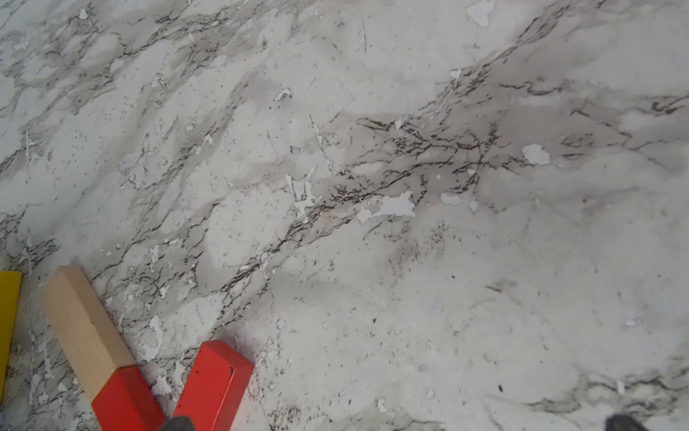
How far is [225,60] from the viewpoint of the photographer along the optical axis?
293 mm

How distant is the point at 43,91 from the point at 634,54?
439 mm

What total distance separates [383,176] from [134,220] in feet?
0.61

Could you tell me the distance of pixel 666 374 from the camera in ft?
0.51

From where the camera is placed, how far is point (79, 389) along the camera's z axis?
30.4 cm

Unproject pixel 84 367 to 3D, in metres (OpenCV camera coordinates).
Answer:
(-0.163, 0.089, 0.285)

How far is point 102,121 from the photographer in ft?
1.12

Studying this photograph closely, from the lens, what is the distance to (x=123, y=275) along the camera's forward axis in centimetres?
30.3

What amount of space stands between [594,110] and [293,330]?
7.33 inches

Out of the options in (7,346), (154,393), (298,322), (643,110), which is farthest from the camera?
(7,346)

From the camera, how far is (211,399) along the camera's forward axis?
0.23 meters

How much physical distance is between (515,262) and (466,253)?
0.077ft

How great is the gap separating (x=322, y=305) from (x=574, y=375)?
12.7 centimetres

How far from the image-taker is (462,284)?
0.647 ft

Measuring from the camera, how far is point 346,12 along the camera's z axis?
0.832 feet

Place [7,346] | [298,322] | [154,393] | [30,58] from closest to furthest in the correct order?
[298,322]
[154,393]
[7,346]
[30,58]

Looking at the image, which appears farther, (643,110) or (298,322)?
(298,322)

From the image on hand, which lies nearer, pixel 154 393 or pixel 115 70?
pixel 154 393

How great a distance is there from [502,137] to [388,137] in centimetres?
6.1

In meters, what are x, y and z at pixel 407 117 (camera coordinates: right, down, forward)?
(0.036, -0.050, 0.224)

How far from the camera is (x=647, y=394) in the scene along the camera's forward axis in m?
0.16

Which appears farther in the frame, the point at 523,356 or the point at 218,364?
the point at 218,364

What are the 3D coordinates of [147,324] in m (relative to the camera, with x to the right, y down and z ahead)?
(-0.126, 0.065, 0.286)
